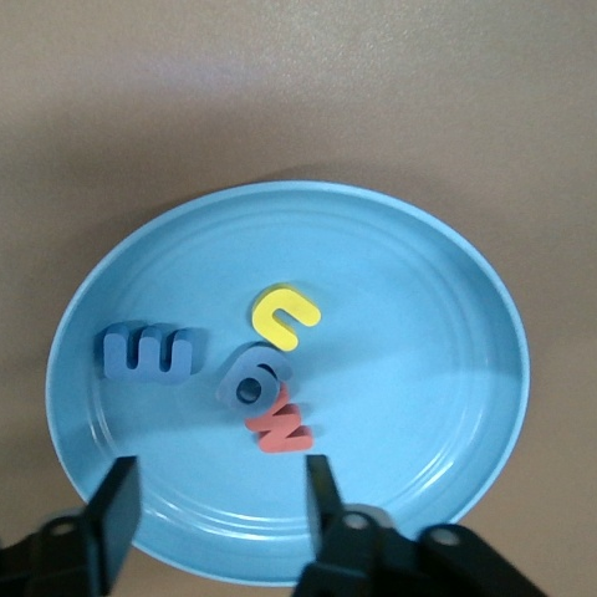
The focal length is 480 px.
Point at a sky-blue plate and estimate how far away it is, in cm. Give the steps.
Position in the image: (409, 379)
Opposite edges: (62, 462), (505, 290)
Apparent size = sqrt((505 - 62)^2 + (462 - 290)^2) = 475 px
True size: about 19.2 cm
Depth = focal length * true size / apparent size = 480 * 19.2 / 475 = 19.4 cm
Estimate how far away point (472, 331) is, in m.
0.199
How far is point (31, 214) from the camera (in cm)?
18.7
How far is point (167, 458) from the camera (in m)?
0.228
